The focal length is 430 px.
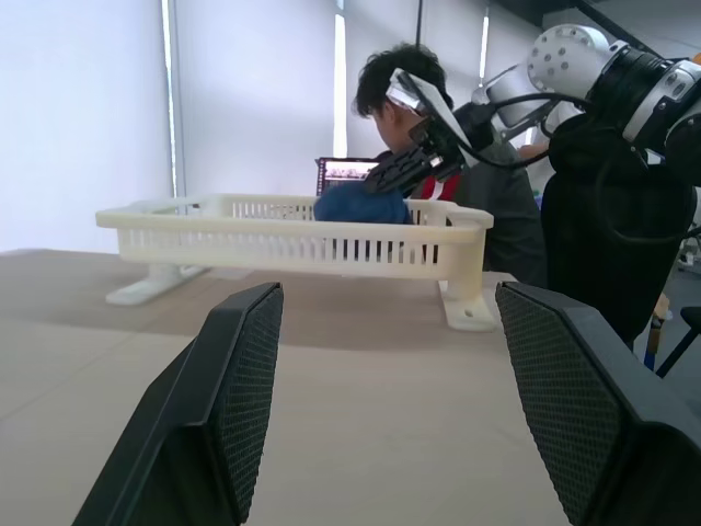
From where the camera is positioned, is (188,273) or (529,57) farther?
(188,273)

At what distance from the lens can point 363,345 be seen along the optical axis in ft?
1.202

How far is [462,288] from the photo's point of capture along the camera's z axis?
0.450 metres

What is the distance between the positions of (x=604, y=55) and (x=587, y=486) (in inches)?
15.15

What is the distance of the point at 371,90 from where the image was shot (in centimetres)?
91.0

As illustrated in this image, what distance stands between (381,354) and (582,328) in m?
0.284

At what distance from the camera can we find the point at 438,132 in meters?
0.392

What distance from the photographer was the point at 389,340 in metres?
0.379

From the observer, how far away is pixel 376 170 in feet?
1.437

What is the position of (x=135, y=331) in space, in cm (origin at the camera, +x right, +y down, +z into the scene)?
(-19.7, 6.0, 39.1)

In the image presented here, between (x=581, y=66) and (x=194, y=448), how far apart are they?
40.9 centimetres

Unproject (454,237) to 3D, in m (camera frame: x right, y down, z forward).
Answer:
(0.084, -0.023, 0.348)

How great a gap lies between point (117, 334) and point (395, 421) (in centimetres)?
27.1

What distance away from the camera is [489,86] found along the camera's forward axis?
409 mm

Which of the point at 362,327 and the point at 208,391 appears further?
the point at 362,327

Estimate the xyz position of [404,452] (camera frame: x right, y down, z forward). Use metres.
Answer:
(0.029, 0.097, 0.223)

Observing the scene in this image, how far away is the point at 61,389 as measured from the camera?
0.948ft

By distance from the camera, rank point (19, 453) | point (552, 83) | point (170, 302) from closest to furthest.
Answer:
point (19, 453), point (552, 83), point (170, 302)

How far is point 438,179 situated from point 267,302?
364 mm

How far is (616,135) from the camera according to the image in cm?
38.3

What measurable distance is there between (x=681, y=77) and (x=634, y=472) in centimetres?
37.1

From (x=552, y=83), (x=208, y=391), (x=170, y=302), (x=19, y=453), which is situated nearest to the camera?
(x=208, y=391)
